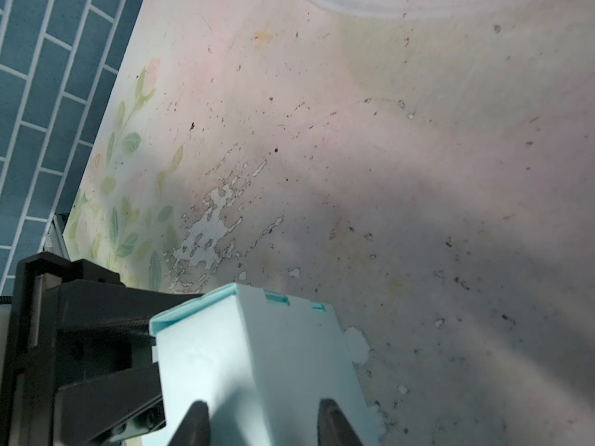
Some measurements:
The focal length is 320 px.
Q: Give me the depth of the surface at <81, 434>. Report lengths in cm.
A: 10.2 cm
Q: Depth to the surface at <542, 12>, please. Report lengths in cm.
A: 15.7 cm
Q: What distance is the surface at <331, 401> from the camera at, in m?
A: 0.091 m
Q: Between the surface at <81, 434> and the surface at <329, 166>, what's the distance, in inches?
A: 6.9 in
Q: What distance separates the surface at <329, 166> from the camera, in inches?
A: 8.2 in
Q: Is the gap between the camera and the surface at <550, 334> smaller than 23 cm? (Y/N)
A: Y
